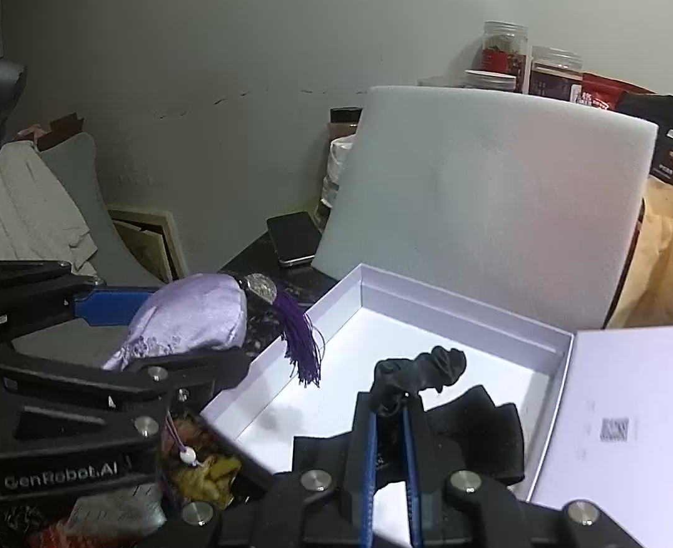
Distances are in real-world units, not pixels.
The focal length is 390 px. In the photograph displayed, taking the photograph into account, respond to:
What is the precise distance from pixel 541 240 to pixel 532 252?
0.049 ft

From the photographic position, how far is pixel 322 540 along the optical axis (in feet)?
0.20

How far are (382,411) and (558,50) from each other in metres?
0.40

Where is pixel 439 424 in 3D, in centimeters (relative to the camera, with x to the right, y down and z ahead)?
(3.9, 5.8, 13.6)

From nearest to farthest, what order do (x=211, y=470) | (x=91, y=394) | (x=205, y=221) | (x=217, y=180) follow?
(x=91, y=394), (x=211, y=470), (x=217, y=180), (x=205, y=221)

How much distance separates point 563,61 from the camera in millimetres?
307

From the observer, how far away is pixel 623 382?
0.21 metres

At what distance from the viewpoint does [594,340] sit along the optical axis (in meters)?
0.26

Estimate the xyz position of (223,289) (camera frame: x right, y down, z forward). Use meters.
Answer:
(-0.048, 0.006, 0.158)

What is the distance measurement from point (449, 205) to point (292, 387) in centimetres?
23.1

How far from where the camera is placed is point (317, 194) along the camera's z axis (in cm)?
70.6

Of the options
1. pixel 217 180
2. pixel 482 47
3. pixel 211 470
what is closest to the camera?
pixel 211 470

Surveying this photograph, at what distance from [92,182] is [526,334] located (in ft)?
3.40

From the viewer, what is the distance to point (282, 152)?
697 millimetres

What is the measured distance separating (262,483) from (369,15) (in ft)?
1.99

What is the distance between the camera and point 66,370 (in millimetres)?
88

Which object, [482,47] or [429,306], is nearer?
[429,306]

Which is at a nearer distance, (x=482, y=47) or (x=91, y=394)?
(x=91, y=394)

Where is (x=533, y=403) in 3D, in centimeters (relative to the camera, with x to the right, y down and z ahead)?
(17.3, 11.4, 29.5)

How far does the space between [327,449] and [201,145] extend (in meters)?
0.82

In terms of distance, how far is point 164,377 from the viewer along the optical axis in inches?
4.39

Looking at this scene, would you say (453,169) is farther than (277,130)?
No

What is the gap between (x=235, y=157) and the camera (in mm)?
753
